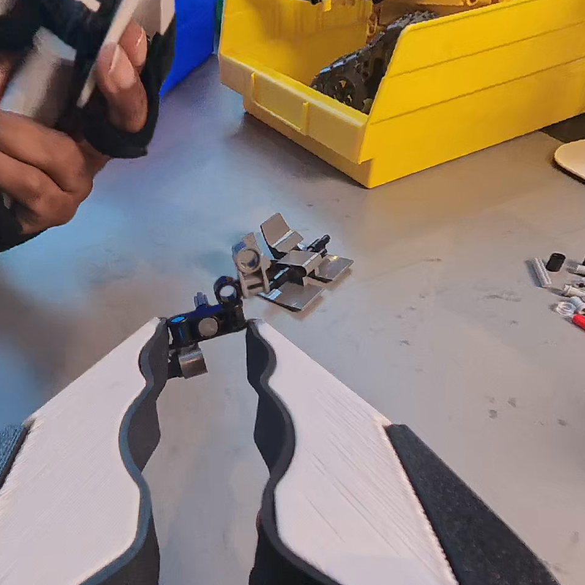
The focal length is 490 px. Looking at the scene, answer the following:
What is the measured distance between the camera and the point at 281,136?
0.464m

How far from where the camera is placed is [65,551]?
6.1 cm

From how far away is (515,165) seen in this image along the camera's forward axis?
1.374 feet

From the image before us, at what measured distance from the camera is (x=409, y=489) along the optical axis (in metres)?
0.081

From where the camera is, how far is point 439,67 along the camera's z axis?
1.144 feet

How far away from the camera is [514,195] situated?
1.254 feet

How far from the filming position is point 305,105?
0.382 m

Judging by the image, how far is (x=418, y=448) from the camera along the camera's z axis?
0.090m

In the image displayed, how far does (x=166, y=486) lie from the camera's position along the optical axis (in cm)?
19.0
